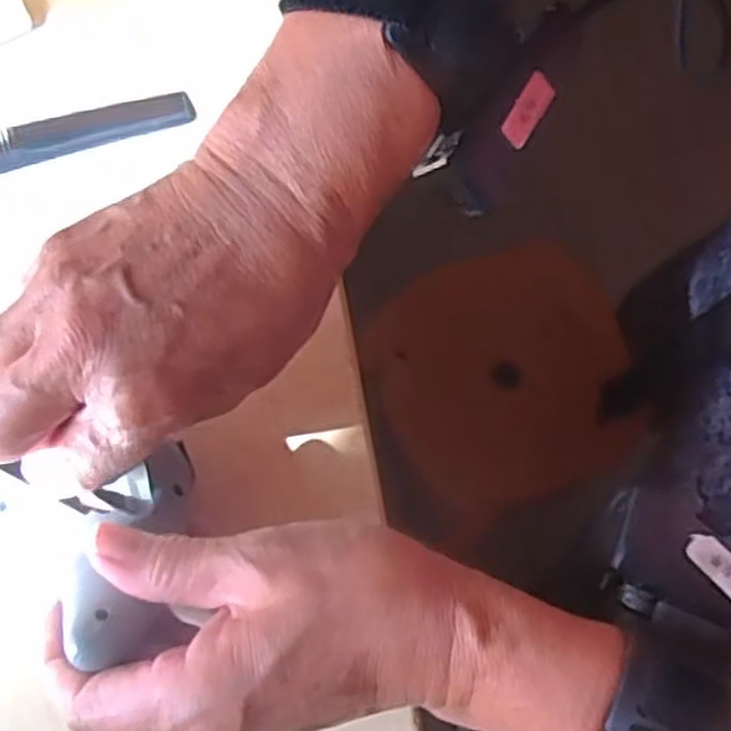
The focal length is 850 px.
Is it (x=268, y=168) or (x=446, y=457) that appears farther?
(x=446, y=457)

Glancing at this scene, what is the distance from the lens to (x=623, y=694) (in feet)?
0.829

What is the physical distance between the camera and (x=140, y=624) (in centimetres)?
27.4

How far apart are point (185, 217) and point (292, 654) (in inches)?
5.30

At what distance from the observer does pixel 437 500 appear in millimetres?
900

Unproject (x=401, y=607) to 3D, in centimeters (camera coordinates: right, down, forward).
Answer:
(1.1, 7.4, 25.7)

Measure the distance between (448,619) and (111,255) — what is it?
0.494 feet

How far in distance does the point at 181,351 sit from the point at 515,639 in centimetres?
13.2

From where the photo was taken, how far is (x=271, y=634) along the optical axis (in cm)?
25.2

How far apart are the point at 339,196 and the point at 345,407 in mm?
127

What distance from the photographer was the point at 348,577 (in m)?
0.259

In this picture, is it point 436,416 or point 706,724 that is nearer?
point 706,724

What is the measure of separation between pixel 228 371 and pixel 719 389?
0.329 metres

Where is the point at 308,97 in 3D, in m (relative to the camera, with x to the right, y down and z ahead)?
(-0.017, -0.079, 0.252)

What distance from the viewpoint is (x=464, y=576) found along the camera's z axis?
27.0cm

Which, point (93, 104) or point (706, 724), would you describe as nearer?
point (706, 724)

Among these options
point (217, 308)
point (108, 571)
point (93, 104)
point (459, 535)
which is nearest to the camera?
point (217, 308)

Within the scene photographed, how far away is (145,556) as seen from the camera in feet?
0.904

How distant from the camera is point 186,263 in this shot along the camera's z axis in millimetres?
249

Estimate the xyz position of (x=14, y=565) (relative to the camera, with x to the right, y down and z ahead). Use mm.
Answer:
(-141, 80, 334)

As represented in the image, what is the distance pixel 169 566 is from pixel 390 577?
72mm

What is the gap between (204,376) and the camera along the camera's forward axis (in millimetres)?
247

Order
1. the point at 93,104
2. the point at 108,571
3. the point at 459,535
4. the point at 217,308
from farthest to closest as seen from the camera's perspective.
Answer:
the point at 459,535
the point at 93,104
the point at 108,571
the point at 217,308
